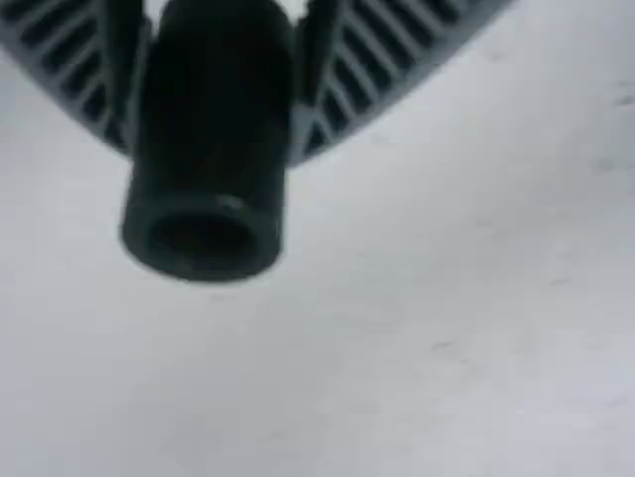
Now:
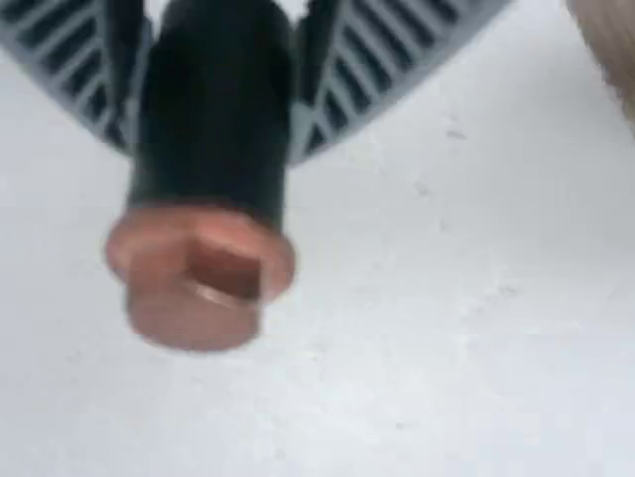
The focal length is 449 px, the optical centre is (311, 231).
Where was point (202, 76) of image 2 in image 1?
moved
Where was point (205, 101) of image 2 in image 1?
moved
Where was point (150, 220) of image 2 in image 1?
moved
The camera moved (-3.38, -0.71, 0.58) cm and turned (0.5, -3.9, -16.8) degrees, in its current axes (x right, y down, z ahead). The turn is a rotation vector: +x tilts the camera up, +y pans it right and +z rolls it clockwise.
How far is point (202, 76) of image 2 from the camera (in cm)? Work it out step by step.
In image 1: it moved, so can't triangulate
Depth by eye ≈ 10.7 cm
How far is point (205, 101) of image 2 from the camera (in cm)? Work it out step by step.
In image 1: it moved, so can't triangulate
Depth by eye ≈ 10.4 cm
